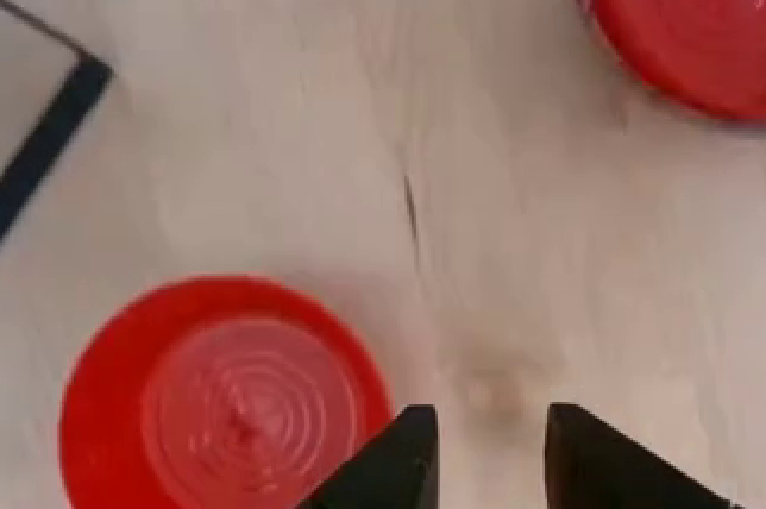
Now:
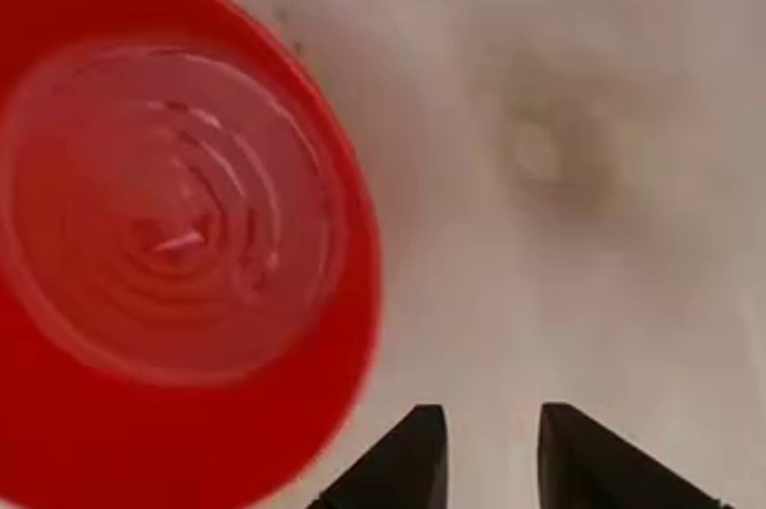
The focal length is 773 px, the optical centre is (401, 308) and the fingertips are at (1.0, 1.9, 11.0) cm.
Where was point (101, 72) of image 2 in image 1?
[229, 335]
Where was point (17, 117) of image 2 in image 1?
[174, 359]
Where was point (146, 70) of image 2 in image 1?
[256, 335]
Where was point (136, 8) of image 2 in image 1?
[261, 303]
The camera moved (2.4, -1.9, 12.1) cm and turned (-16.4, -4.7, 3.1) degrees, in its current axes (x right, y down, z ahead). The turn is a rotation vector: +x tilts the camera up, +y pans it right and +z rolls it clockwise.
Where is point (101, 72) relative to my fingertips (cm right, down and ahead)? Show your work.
Same point in image 1: (229, 335)
Lens distortion: small
Corrected for the turn = (229, 335) rotated by (16.4, 4.7, -3.1) degrees = (286, 119)
Shift in x = 286 - 101 = 185 px
Pixels from centre = 286 - 401 = -115 px
Depth = (focal length · move right - pixels from centre · move ahead) / shift = (773 · 2.4 - (-115) · 12.1) / 185 = (1855.2 - (-1391.5)) / 185 = 3246.7 / 185 = 17.5 cm
Right of the camera = (x - centre x) · depth / focal length = (101 - 401) · 17.5 / 773 = -6.8 cm
Down from the camera = (y - centre y) · depth / focal length = (72 - 308) · 17.5 / 773 = -5.3 cm
Offset = (right, down, depth) - fingertips = (-6.8, -5.3, 17.5) - (1.0, 1.9, 11.0) = (-7.8, -7.2, 6.5) cm
Would the fingertips close on that exact spot? no
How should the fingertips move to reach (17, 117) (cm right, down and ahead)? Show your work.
Same point in image 1: (174, 359)
Lens distortion: small
Corrected for the turn = (174, 359) rotated by (16.4, 4.7, -3.1) degrees = (235, 147)
Shift in x = 235 - 17 = 218 px
Pixels from centre = 235 - 401 = -166 px
Depth = (focal length · move right - pixels from centre · move ahead) / shift = (773 · 2.4 - (-166) · 12.1) / 218 = (1855.2 - (-2008.6)) / 218 = 3863.8 / 218 = 17.7 cm
Right of the camera = (x - centre x) · depth / focal length = (17 - 401) · 17.7 / 773 = -8.8 cm
Down from the camera = (y - centre y) · depth / focal length = (117 - 308) · 17.7 / 773 = -4.4 cm
Offset = (right, down, depth) - fingertips = (-8.8, -4.4, 17.7) - (1.0, 1.9, 11.0) = (-9.8, -6.3, 6.7) cm
Would the fingertips close on that exact spot? no
